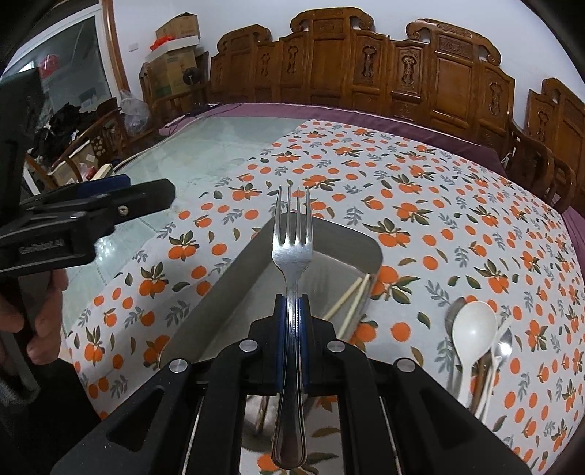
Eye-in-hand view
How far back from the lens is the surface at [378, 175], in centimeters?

The camera is 37.2 cm from the surface at [378, 175].

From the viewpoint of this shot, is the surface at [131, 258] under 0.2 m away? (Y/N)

N

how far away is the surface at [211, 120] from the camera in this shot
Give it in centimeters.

Its depth is about 76.3 cm.

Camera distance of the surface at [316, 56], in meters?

0.966 m, roughly.

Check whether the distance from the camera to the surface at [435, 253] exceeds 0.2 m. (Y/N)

Y

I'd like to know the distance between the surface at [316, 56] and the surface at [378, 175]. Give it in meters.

Around 1.158 m.

